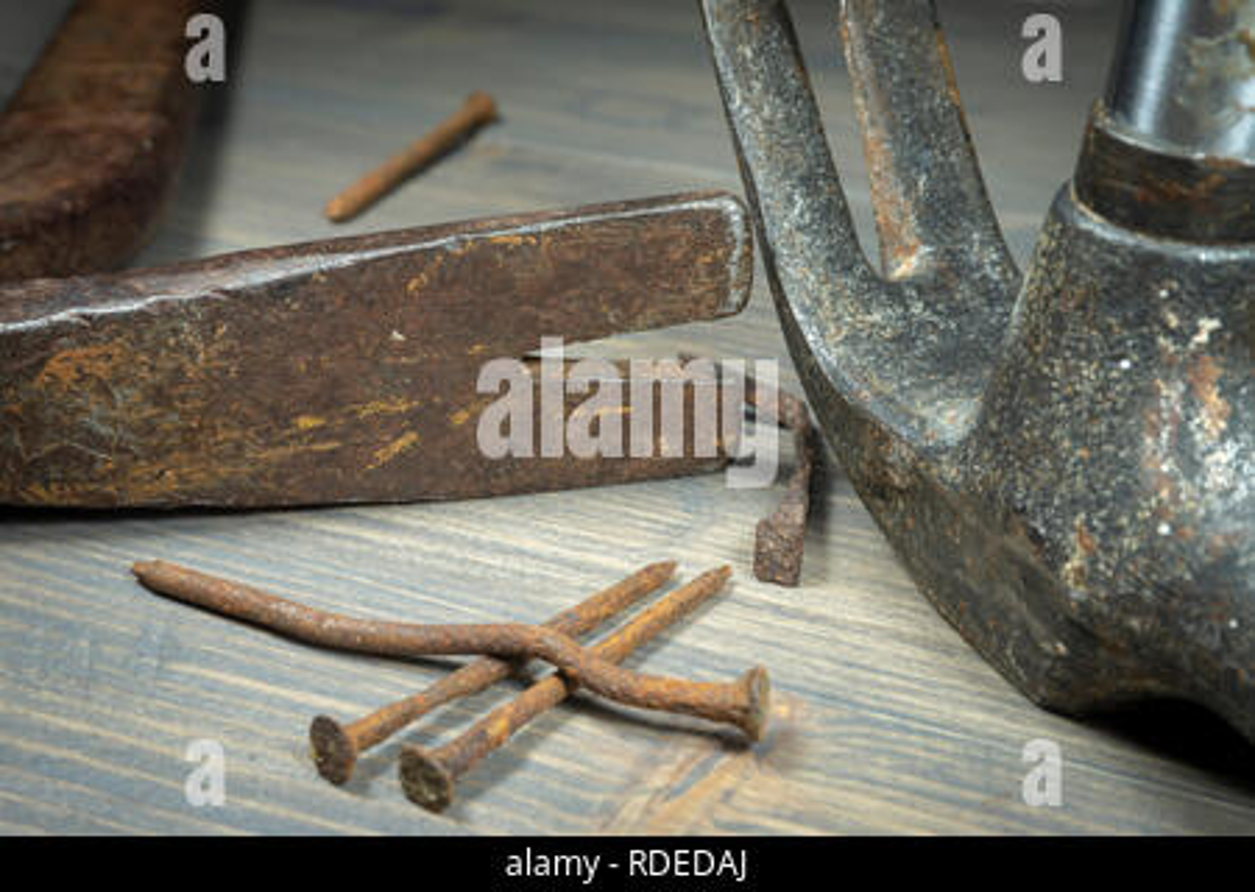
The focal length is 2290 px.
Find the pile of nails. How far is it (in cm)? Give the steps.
Location: (486, 667)
Endpoints: (135, 572), (765, 678)
Apparent span = sqrt((765 - 135)^2 + (678 - 572)^2) = 639 px
Physical span ≈ 7.1 cm
Distance from the camera = focal length * physical span / apparent span = 2290 * 7.1 / 639 = 25.4 cm
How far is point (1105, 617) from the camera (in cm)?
24.0
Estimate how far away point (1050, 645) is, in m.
0.248
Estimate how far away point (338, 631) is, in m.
0.265
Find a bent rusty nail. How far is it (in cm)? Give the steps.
Location: (461, 645)
Endpoints: (132, 567), (757, 706)
Apparent span = sqrt((757 - 132)^2 + (706 - 567)^2) = 640 px
Physical span ≈ 7.3 cm
Distance from the camera = focal length * physical span / apparent span = 2290 * 7.3 / 640 = 26.1 cm
